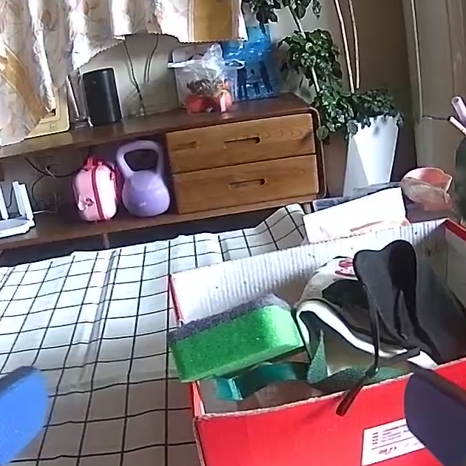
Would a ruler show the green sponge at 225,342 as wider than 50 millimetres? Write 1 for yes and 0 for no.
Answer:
0
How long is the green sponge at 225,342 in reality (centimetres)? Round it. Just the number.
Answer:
7
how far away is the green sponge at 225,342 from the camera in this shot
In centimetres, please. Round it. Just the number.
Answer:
29
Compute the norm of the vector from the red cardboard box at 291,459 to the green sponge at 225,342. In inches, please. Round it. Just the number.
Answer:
3
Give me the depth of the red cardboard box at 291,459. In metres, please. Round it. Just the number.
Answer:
0.31
